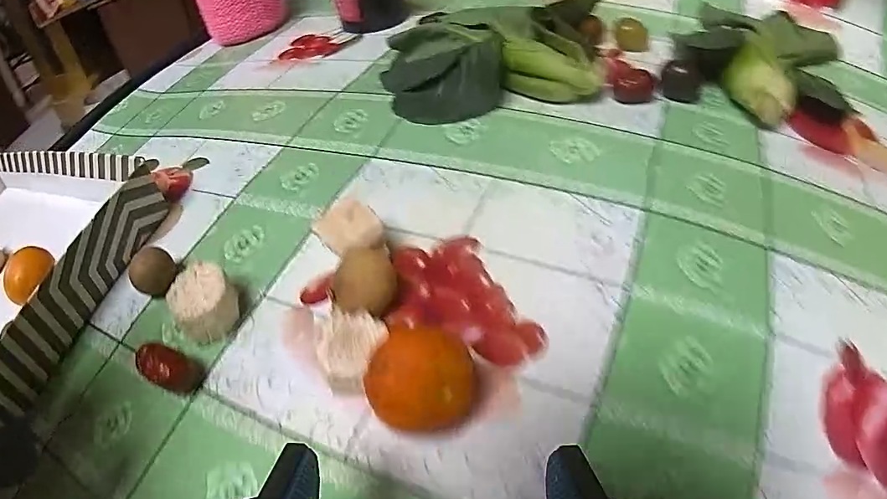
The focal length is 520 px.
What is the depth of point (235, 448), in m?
0.164
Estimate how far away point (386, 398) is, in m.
0.143
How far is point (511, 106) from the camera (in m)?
0.263
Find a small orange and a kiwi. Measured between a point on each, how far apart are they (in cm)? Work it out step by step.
Small orange: at (422, 372), depth ≈ 14.0 cm
Kiwi: at (366, 277), depth ≈ 17.5 cm
Gap across the image ≈ 3.5 cm
Depth gap = 17.5 − 14.0 = 3.5 cm
Distance = √(gap across the image² + depth gap²) = √(3.5² + 3.5²) = 4.9 cm
